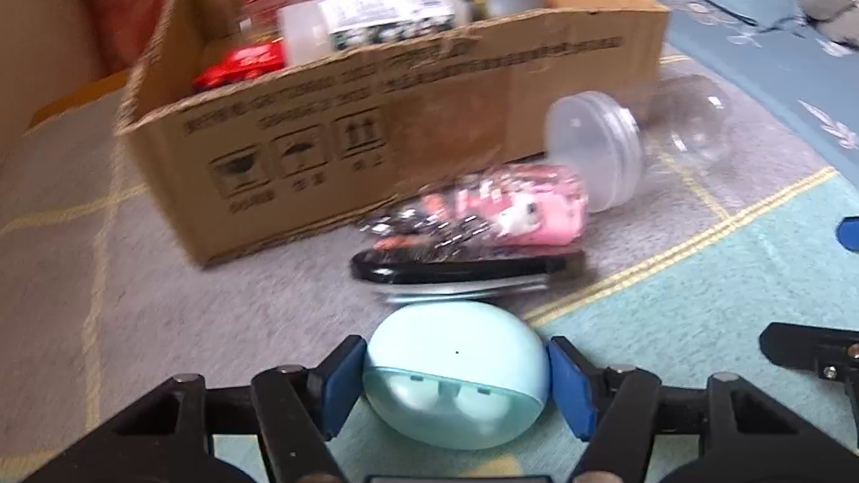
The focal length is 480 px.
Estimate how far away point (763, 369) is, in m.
0.157
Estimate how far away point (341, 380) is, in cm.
11.6
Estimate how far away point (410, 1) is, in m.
0.194
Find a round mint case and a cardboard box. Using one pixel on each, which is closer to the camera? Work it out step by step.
Round mint case: pixel (455, 383), depth ≈ 12.7 cm
Cardboard box: pixel (400, 112), depth ≈ 18.1 cm
Compare the depths: 12.7 < 18.1
Closer: round mint case
